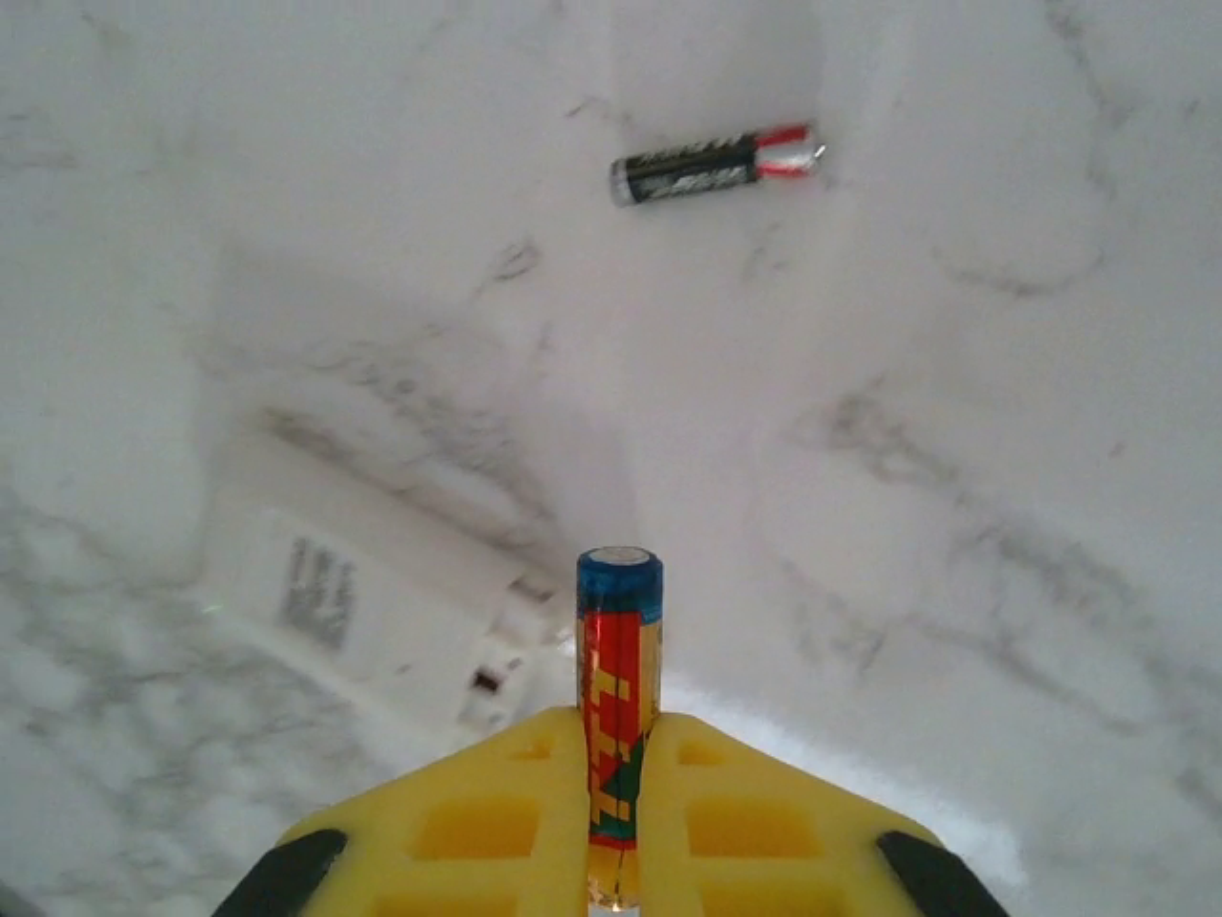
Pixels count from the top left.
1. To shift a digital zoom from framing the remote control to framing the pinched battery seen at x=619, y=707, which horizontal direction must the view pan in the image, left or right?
right
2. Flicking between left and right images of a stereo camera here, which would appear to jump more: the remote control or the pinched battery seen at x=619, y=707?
the pinched battery
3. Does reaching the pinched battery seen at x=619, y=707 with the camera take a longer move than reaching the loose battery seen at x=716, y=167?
no
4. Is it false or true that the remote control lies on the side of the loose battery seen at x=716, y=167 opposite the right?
true
